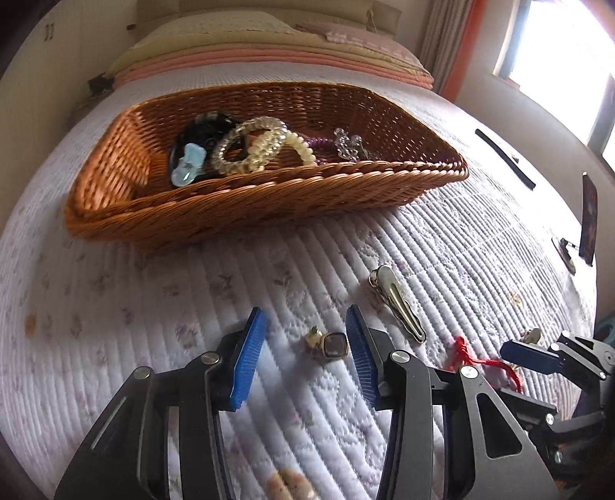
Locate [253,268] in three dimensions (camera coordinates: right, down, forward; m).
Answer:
(-0.033, 0.008, 0.141)

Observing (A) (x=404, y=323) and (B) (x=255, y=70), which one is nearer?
(A) (x=404, y=323)

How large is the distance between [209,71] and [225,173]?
731 mm

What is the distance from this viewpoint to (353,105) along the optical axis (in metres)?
0.244

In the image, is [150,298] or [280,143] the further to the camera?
[280,143]

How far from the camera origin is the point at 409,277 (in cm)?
15.4

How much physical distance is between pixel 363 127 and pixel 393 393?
0.885ft

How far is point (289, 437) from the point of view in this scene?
8.7 cm

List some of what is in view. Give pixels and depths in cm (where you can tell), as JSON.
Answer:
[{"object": "stand", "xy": [588, 219]}, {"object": "black strip", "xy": [504, 157]}, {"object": "silver hair clip", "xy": [400, 302], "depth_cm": 13.6}, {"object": "wicker basket", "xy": [246, 200], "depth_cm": 9.5}, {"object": "dark stone", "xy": [331, 345], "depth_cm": 12.0}]

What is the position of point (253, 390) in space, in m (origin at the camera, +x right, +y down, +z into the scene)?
(-0.026, 0.066, 0.099)

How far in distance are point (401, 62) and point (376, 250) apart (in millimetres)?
1425

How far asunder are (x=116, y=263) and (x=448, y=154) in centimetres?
27.4

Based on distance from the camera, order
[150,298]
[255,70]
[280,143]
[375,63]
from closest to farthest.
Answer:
[150,298] < [280,143] < [255,70] < [375,63]

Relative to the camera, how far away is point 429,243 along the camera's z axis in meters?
0.180

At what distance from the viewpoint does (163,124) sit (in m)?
0.179

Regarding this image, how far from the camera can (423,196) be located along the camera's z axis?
0.224m

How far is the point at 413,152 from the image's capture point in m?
0.198

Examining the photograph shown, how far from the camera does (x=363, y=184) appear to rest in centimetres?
11.3
